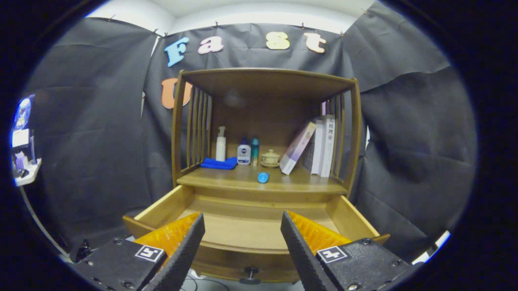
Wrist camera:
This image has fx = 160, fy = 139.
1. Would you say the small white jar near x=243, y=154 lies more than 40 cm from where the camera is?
Yes.
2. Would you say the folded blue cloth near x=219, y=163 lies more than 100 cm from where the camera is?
No.
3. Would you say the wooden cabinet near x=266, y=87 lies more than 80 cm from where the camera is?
No.
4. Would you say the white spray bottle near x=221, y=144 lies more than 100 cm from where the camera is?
No.
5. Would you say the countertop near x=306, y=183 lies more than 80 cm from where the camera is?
No.
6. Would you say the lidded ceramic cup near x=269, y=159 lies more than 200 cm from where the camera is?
No.
